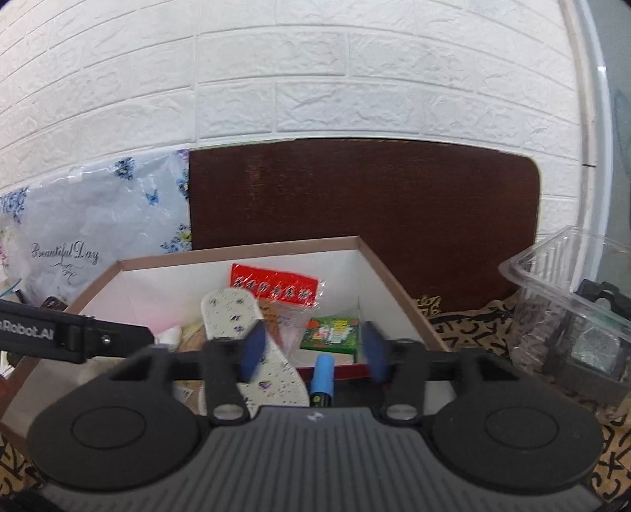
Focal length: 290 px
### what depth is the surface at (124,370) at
69 millimetres from the camera.

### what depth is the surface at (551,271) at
317 millimetres from the camera.

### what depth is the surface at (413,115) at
347 millimetres from the camera.

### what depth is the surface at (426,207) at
343 millimetres from the camera.

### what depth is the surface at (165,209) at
320 millimetres from the camera.

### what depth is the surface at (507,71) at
329 millimetres from the camera.

